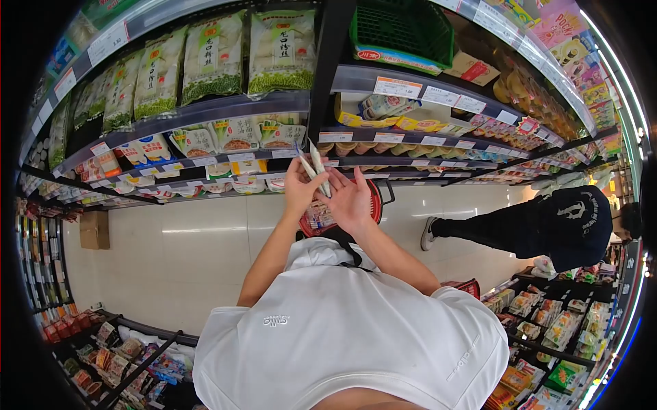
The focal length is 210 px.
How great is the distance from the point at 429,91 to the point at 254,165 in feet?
2.354

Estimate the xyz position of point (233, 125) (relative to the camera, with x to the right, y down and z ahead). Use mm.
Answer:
(-289, -227, 515)

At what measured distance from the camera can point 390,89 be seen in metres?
0.341

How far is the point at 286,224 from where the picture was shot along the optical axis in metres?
0.434

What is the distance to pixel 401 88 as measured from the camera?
0.341 metres

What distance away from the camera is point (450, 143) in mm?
638

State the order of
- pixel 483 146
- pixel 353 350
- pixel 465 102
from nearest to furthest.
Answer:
pixel 353 350, pixel 465 102, pixel 483 146

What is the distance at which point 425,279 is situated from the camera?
41.1 cm

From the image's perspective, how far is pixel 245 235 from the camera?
130.5 cm

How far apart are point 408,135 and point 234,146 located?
0.535 meters

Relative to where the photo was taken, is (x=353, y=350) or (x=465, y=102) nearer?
(x=353, y=350)

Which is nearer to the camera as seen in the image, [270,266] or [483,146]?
[270,266]

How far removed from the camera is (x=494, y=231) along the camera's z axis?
100.1cm

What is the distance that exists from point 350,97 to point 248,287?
0.540 meters

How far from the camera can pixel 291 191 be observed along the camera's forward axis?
1.406 feet

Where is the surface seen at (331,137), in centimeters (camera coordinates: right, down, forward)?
(-1.2, -19.2, 57.0)

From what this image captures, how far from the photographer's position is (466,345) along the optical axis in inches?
6.50

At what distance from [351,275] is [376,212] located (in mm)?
828

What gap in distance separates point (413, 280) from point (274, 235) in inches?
12.37

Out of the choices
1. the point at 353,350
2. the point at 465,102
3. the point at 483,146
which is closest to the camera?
the point at 353,350

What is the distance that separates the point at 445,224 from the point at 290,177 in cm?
125.9

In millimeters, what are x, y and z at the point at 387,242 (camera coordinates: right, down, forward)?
(106, 77, 423)

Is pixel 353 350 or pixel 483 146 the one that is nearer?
pixel 353 350
